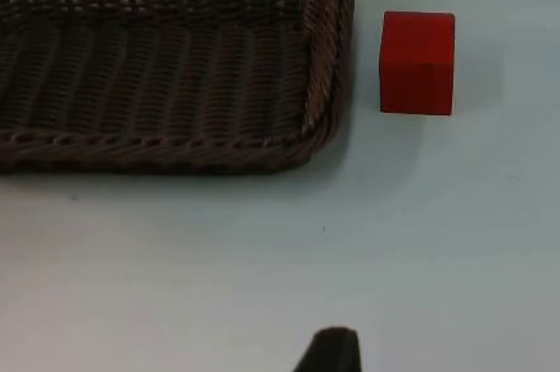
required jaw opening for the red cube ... 4.7 centimetres
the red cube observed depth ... 48.8 centimetres
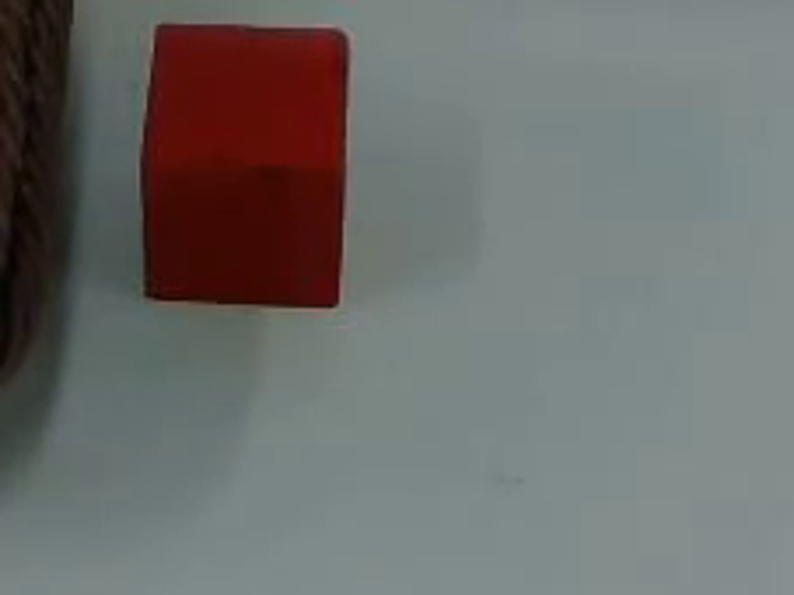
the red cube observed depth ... 48.8 centimetres
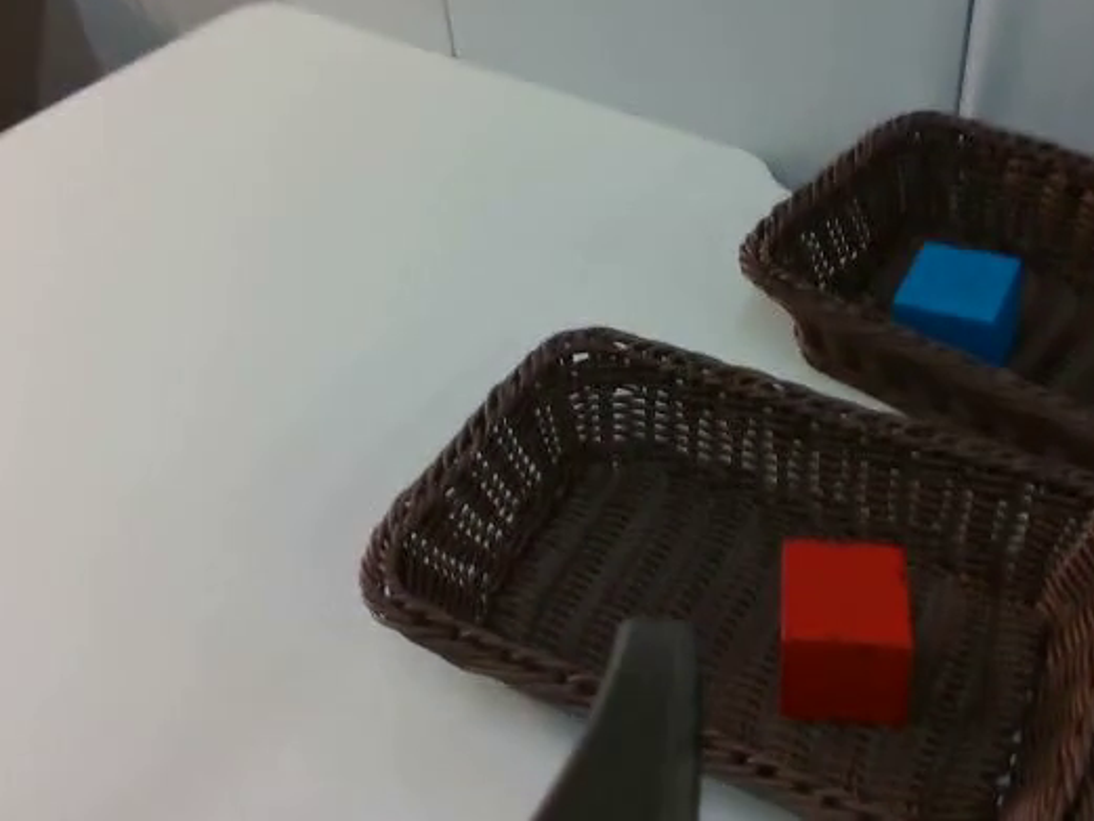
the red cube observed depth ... 48.4 centimetres
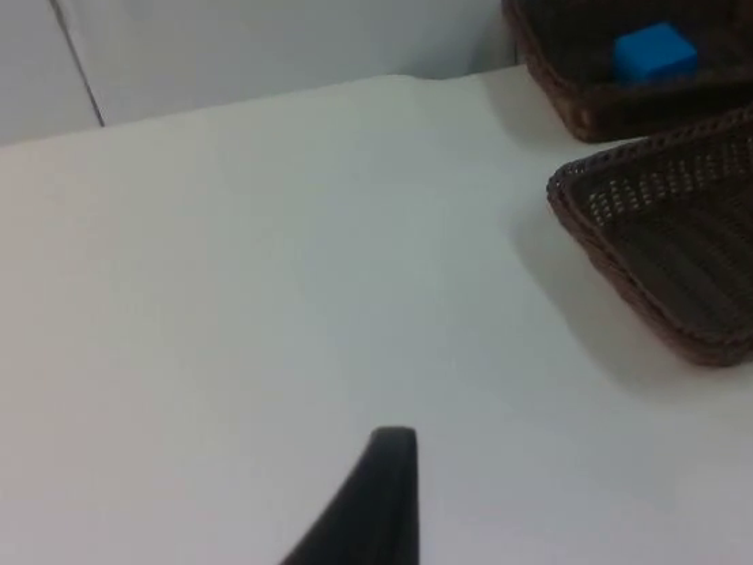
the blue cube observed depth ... 68.8 centimetres
